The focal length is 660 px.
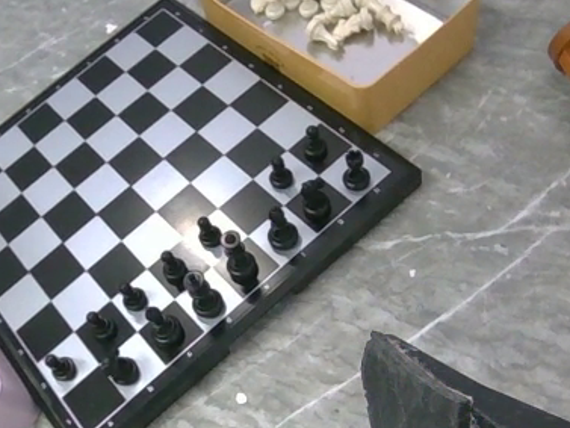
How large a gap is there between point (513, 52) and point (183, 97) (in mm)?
239

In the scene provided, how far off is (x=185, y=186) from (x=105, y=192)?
61 mm

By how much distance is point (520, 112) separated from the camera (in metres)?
0.470

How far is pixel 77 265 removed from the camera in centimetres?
43.9

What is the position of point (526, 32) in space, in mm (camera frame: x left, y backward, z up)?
(-169, -505, 128)

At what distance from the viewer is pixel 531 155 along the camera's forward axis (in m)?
0.451

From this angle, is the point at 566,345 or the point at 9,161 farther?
the point at 9,161

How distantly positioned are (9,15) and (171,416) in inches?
17.28

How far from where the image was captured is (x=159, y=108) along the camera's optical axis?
1.653 feet

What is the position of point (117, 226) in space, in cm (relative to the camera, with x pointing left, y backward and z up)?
(11.9, -45.1, -0.8)

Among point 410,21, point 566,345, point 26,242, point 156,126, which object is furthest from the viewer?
point 410,21

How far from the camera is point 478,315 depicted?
1.311 ft

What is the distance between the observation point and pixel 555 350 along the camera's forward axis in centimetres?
38.3

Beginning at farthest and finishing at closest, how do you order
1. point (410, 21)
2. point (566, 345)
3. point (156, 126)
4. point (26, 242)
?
point (410, 21) → point (156, 126) → point (26, 242) → point (566, 345)

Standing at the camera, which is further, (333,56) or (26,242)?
(333,56)

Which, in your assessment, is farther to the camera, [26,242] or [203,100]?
[203,100]

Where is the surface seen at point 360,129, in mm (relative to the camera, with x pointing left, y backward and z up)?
(-49, -464, 57)

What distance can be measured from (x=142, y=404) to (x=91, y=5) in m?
0.395

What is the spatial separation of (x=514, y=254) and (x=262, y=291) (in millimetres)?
154

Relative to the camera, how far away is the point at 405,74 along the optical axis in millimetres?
458

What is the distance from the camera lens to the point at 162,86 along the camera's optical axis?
515 millimetres

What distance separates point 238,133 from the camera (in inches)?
18.80

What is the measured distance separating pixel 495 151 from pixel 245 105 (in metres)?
0.174
